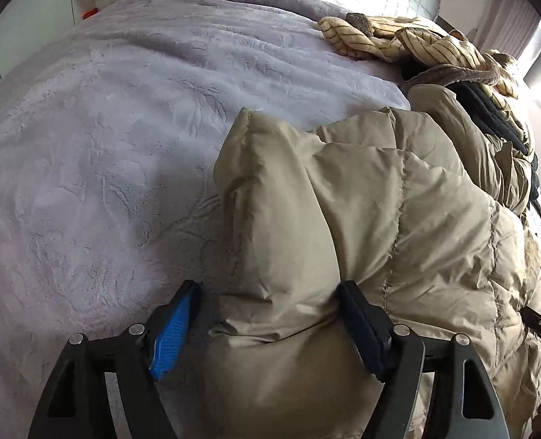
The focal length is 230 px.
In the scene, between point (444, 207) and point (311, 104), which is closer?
point (444, 207)

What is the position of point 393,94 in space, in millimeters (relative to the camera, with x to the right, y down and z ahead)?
(183, -186, 260)

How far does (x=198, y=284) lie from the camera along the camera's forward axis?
4.38 inches

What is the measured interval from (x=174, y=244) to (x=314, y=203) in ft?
0.259

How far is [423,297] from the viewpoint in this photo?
0.091 meters

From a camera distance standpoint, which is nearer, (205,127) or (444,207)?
(444,207)

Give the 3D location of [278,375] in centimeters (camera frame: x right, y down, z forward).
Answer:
(0.3, 6.2, 7.4)

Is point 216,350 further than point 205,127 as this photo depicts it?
No

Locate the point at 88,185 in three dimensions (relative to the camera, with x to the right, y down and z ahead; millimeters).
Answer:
(-125, -24, 117)

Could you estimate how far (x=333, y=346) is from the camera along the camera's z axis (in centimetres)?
8.5

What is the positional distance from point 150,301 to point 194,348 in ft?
0.110

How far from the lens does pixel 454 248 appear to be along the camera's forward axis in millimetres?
95

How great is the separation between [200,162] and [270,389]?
0.448ft

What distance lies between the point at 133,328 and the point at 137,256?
0.052 meters

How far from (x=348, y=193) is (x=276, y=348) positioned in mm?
75

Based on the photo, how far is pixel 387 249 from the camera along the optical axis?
0.326ft

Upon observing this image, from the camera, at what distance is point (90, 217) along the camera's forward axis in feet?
0.356

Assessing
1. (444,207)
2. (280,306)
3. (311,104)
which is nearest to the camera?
(280,306)

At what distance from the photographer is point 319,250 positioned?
9.0 cm

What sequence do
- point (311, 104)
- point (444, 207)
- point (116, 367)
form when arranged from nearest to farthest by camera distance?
point (116, 367), point (444, 207), point (311, 104)

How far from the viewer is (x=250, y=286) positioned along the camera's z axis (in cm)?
7.8

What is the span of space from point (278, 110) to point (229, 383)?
0.635 ft

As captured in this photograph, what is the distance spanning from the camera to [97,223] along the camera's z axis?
4.27 inches
